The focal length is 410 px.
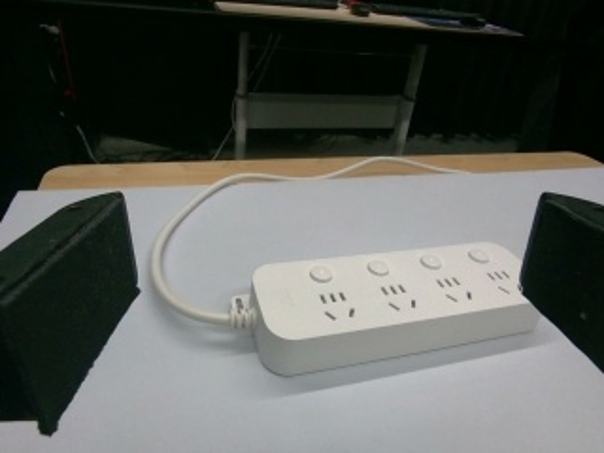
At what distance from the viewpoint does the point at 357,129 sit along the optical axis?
2.572 metres

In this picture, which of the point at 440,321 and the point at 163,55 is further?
the point at 163,55

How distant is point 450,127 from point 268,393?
9.477 ft

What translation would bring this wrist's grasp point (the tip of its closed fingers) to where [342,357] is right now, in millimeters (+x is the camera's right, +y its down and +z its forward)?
(15, 76, 132)

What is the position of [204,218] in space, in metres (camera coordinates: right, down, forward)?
(-0.090, -0.008, 0.378)

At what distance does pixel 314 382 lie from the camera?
0.783 feet

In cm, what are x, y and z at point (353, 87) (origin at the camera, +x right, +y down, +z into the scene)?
(30.8, -82.2, 243.1)

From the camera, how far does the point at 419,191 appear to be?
18.47 inches

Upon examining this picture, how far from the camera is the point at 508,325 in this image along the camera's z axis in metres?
0.277

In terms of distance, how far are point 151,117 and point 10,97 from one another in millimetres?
822

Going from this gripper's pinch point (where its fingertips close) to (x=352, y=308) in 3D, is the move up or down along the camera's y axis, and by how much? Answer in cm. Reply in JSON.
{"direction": "down", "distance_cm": 4.8}

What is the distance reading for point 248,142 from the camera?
230.7 cm

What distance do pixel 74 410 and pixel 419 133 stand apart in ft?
9.291

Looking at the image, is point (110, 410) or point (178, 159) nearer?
point (110, 410)

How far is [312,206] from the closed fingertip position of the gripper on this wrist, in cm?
30.6

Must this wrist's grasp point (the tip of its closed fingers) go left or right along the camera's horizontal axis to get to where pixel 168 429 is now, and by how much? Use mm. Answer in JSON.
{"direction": "left", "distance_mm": 77}

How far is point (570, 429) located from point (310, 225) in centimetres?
24.0

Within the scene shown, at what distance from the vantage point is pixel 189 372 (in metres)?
0.236

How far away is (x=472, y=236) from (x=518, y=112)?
292.7cm

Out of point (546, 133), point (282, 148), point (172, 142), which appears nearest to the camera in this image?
point (546, 133)

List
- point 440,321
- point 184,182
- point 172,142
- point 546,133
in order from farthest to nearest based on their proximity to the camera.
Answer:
point 172,142
point 546,133
point 184,182
point 440,321

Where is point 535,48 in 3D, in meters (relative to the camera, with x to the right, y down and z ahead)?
(0.751, -0.575, 1.317)

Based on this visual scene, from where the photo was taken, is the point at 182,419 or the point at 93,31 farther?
the point at 93,31

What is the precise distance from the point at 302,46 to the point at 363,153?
2.219 feet

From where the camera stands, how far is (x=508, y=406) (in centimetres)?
23.7

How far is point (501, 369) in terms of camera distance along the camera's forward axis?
261 millimetres

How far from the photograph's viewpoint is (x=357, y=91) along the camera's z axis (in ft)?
8.042
